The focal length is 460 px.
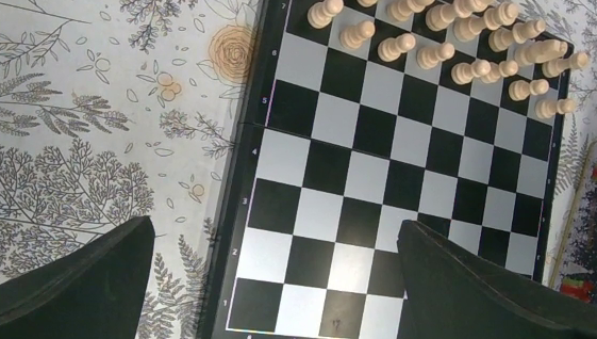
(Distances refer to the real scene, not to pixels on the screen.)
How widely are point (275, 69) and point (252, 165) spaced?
0.06 m

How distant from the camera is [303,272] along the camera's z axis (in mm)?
300

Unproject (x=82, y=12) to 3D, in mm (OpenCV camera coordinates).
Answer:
(-127, -92, 263)

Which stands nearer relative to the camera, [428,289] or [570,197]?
[428,289]

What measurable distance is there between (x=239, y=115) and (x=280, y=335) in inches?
5.68

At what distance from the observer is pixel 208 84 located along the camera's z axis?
0.29m

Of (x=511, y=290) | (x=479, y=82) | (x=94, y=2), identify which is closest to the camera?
(x=511, y=290)

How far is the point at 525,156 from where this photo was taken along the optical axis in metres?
0.38

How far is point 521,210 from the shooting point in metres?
0.38

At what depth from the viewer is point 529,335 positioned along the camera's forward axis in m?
0.07

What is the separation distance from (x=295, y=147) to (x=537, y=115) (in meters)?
0.22

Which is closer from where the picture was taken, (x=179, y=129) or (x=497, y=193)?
(x=179, y=129)

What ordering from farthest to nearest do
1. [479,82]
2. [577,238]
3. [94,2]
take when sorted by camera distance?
1. [577,238]
2. [479,82]
3. [94,2]

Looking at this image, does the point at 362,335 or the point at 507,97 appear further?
the point at 507,97

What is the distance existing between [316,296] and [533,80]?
0.23 m

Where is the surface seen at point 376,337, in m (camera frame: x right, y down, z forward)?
(0.054, 0.117, 0.321)

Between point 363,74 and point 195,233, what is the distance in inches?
6.18

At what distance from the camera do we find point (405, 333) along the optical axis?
0.33 meters

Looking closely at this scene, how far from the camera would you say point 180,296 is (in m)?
0.28

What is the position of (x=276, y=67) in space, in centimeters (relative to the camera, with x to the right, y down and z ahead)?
(-1.5, -6.5, 29.5)

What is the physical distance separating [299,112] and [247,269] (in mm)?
106

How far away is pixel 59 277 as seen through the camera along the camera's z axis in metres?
0.09

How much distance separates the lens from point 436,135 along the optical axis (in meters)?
0.34
